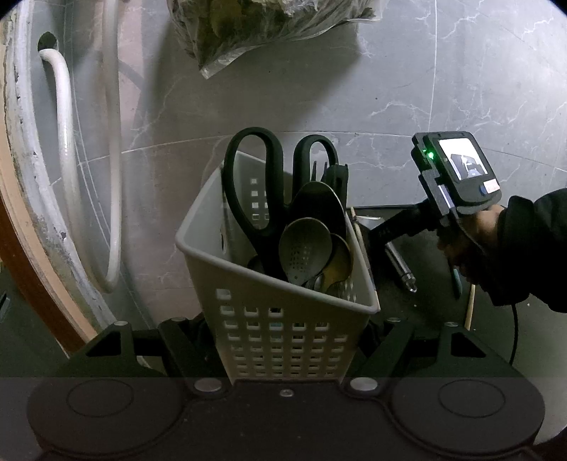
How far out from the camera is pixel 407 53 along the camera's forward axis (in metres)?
0.310

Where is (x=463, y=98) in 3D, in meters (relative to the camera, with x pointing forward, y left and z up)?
(0.357, -0.328, 0.268)

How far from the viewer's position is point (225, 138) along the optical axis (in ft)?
1.197

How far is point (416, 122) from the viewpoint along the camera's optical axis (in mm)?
382

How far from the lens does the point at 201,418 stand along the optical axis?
0.046 metres

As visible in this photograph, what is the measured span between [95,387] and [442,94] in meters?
0.536

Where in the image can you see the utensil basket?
(284, 319)

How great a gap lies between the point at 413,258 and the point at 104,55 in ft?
1.579

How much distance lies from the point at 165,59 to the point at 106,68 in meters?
0.099

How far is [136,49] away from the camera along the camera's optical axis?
25.6 cm

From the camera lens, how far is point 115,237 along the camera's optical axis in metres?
0.348

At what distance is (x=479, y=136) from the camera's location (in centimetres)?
40.3

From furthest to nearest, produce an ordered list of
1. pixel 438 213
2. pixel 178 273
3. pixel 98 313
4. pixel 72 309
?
pixel 178 273
pixel 98 313
pixel 72 309
pixel 438 213

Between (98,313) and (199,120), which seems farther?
(98,313)

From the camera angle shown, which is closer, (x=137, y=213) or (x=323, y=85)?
(x=323, y=85)

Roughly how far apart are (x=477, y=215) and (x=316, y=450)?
0.244 meters

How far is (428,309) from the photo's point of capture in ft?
0.892

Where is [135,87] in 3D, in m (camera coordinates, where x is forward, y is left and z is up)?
(0.290, 0.219, 0.226)
